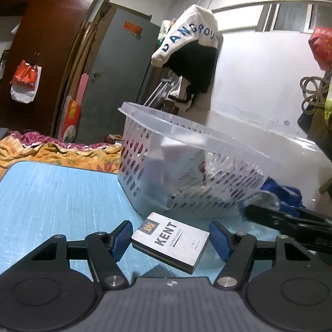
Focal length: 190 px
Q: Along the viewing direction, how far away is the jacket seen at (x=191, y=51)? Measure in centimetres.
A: 111.7 centimetres
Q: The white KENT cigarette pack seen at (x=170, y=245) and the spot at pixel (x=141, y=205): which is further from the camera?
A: the spot at pixel (x=141, y=205)
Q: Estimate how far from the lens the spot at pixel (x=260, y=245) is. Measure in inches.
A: 3.5 inches
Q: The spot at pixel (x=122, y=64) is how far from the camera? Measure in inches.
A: 89.0 inches
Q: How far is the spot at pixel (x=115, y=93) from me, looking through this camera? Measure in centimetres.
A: 240.6 centimetres
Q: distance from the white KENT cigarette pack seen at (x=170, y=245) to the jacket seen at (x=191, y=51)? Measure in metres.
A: 1.308 metres
